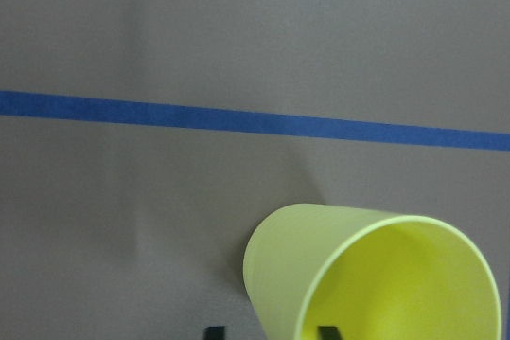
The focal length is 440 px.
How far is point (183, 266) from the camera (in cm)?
19.8
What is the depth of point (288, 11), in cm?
21.7
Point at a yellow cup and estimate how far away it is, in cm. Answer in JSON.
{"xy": [379, 276], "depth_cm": 19.4}
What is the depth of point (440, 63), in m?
0.244
